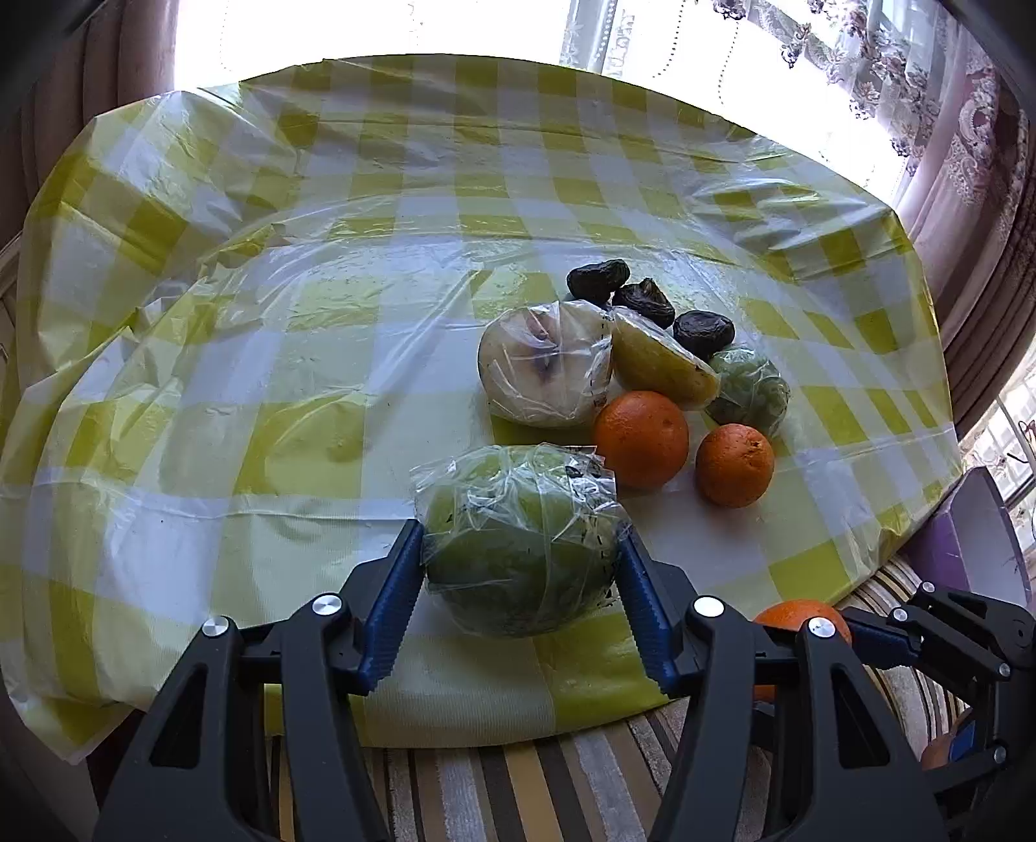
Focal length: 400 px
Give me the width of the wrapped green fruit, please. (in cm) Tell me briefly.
5.7 cm or so.
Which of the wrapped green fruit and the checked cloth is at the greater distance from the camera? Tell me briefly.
The checked cloth is deeper.
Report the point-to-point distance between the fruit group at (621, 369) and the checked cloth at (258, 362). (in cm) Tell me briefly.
My estimate is 18.7 cm.
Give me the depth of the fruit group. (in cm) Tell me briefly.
Depth: 16.6 cm.
